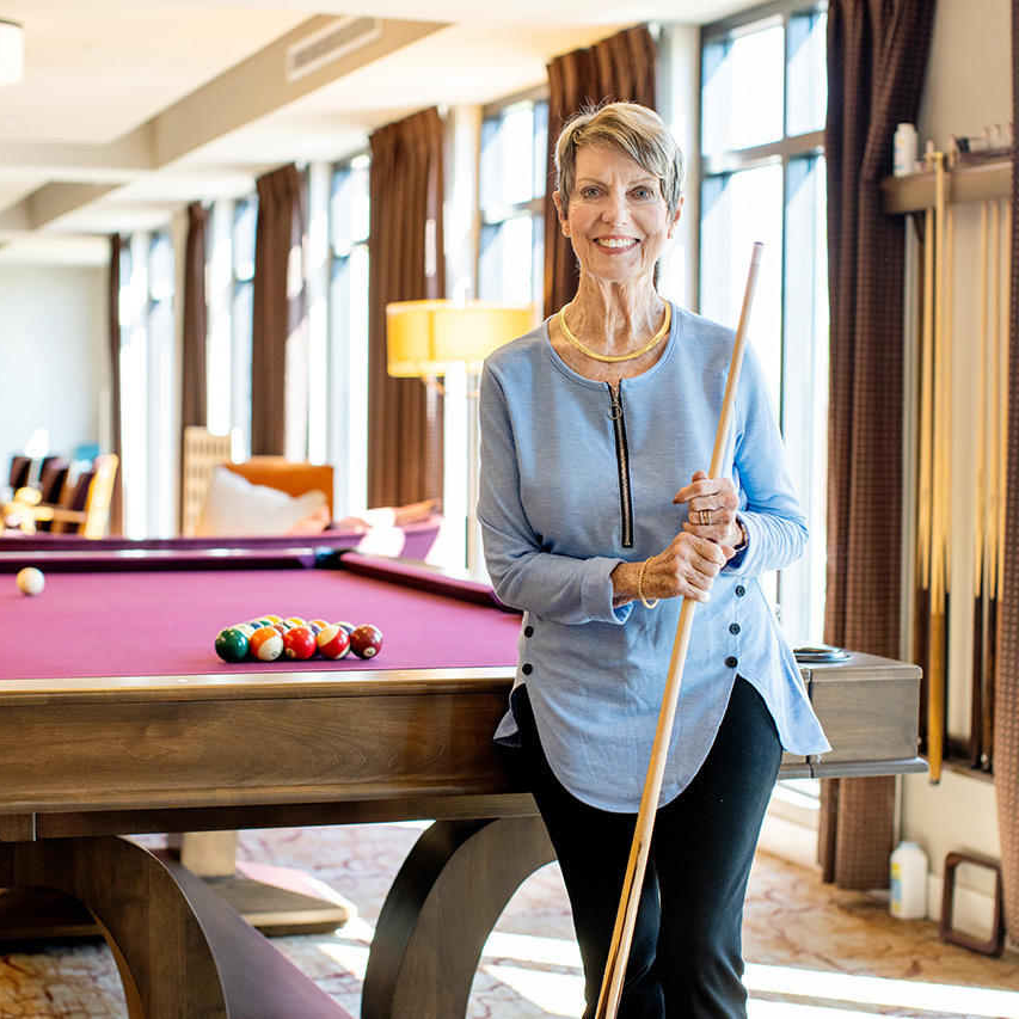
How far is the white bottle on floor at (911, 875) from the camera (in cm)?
391.6
